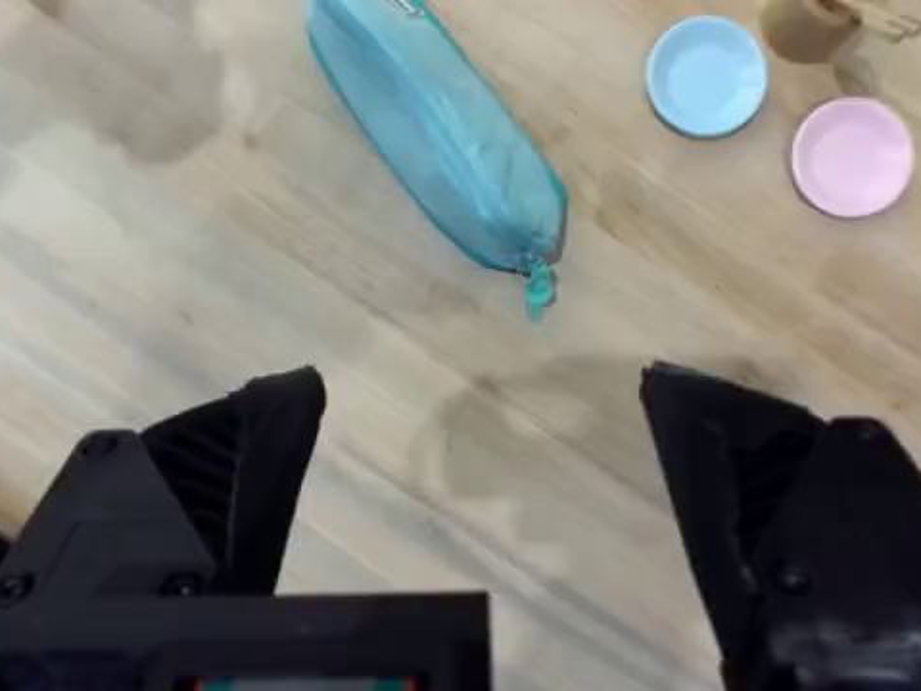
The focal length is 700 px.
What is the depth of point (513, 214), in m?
0.40
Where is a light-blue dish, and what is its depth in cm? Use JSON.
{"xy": [707, 73], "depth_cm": 46.9}
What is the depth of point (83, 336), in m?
0.49
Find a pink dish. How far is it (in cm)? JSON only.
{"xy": [850, 160], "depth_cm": 46.9}
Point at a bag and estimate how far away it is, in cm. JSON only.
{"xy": [467, 164], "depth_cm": 39.2}
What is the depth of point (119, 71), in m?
0.49
